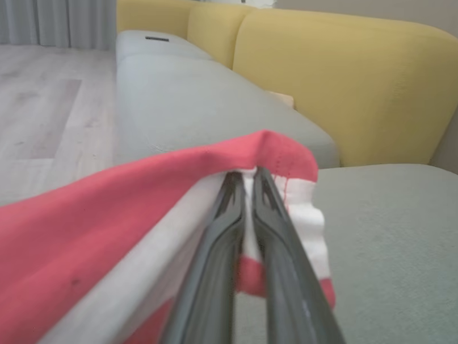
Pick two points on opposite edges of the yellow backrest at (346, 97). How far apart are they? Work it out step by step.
Real span ≈ 44.4 cm
Edges: (340, 155), (356, 16)
Apparent span = √((356 − 340)² + (155 − 16)²) = 140 px
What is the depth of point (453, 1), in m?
0.824
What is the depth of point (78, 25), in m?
2.999
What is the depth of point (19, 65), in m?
2.143
